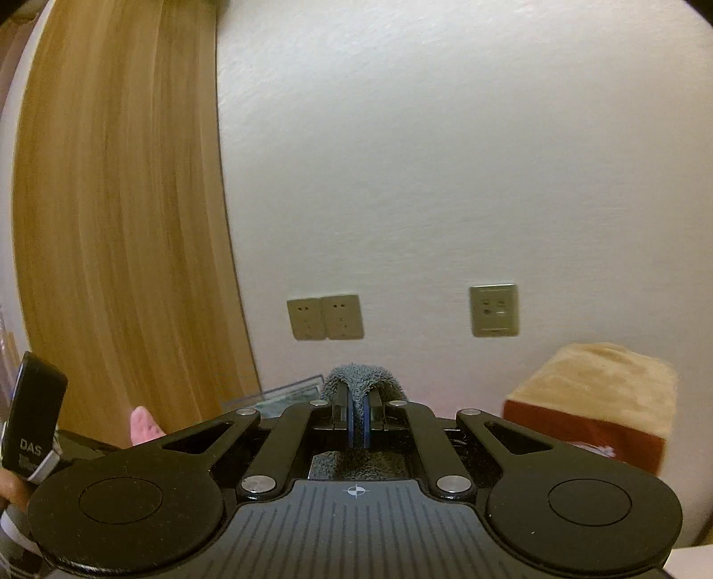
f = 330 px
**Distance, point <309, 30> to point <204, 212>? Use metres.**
0.482 m or so.

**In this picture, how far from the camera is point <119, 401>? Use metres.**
Point <119, 401> sits about 0.469 m away.

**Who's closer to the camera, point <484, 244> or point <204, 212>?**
Point <484, 244> is closer to the camera.

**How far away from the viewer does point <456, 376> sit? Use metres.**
0.596 m, roughly.

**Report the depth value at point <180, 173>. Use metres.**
About 0.616 m from the camera.

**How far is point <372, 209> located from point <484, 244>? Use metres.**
Estimated: 0.208 m.

